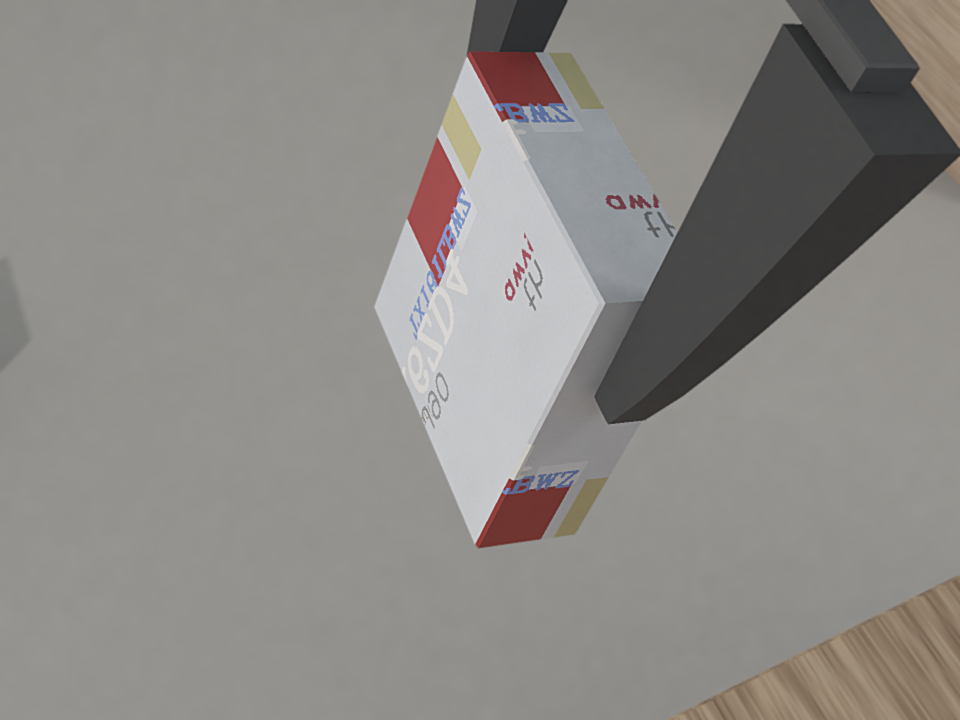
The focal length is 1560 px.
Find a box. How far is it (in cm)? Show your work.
Pixel: (522, 292)
Opposite edges: (475, 542), (566, 53)
Span in the image = sqrt((566 - 475)^2 + (542 - 53)^2) = 497 px
Physical span ≈ 11.5 cm
Depth = focal length * physical span / span in the image = 1560 * 11.5 / 497 = 36.1 cm
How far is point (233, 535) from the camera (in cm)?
137.6
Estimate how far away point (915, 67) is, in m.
0.251
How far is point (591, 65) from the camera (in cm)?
165.8
